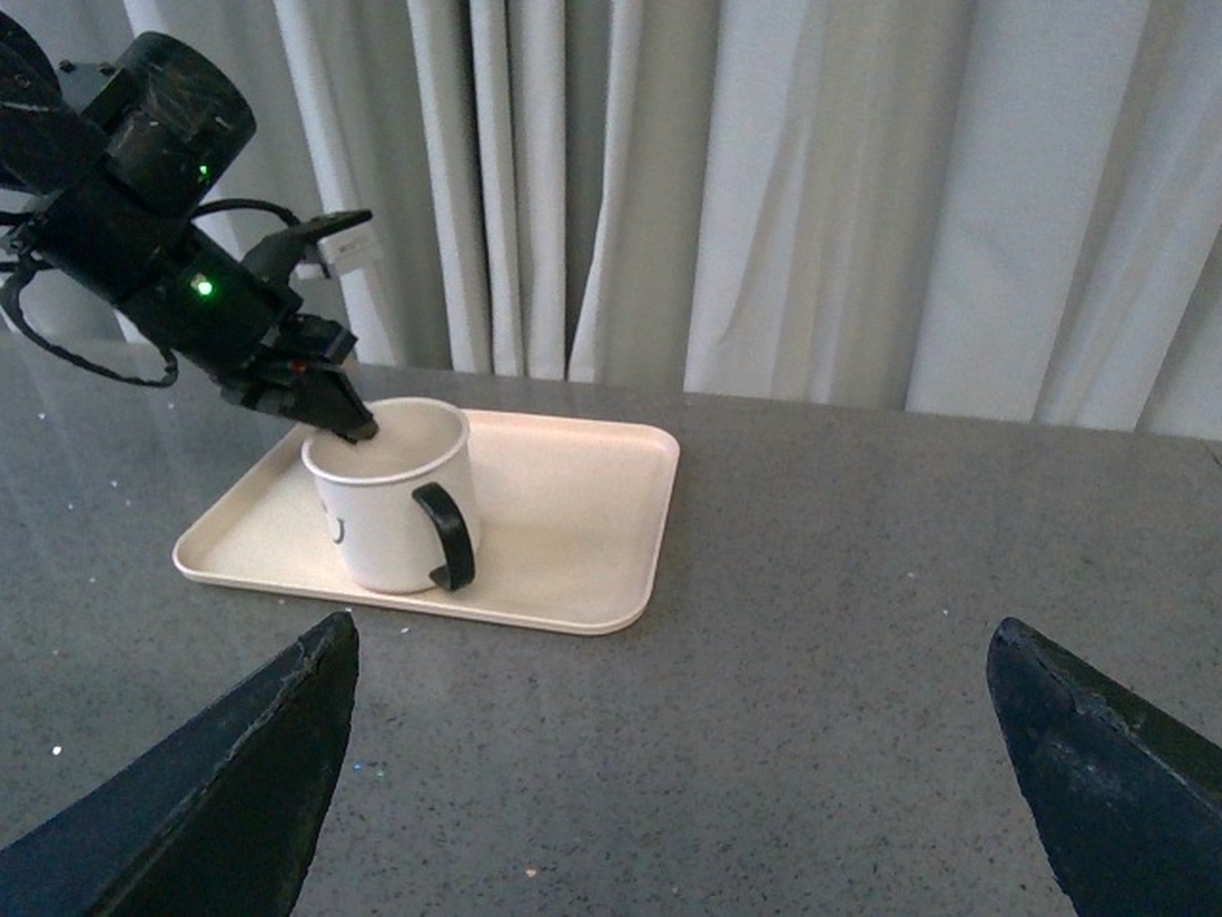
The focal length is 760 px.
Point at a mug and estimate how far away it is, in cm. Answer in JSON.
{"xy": [396, 491], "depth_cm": 40.8}
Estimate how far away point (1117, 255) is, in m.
0.53
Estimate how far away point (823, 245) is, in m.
0.58
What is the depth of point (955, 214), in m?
0.55
